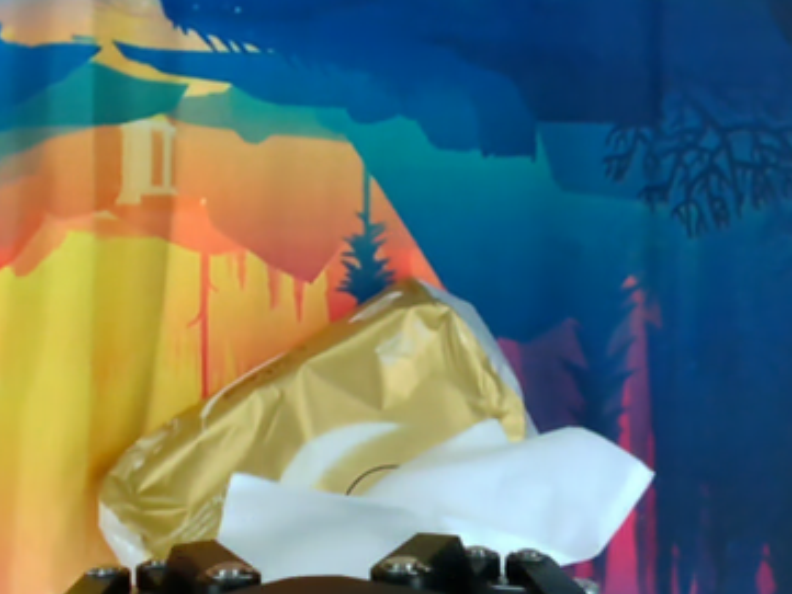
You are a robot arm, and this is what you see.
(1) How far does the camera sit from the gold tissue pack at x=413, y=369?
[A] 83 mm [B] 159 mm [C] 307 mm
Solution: C
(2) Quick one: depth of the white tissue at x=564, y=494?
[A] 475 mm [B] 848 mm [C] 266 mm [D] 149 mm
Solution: C
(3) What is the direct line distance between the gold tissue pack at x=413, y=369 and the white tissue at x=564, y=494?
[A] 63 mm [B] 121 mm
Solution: A
